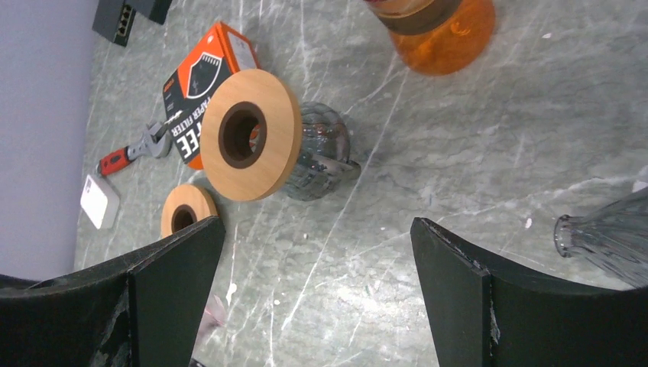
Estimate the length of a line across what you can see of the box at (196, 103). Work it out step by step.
Real size: about 16.6 cm
Edges: (174, 143), (236, 31)
Apparent size = sqrt((236 - 174)^2 + (143 - 31)^2) = 128 px
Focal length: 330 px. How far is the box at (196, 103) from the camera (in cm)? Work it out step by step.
Depth = focal length * real size / apparent size = 330 * 16.6 / 128 = 42.8 cm
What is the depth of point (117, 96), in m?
0.65
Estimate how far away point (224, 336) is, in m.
0.46
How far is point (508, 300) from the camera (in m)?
0.07
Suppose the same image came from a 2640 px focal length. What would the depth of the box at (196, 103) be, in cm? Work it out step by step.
Depth = focal length * real size / apparent size = 2640 * 16.6 / 128 = 342.4 cm
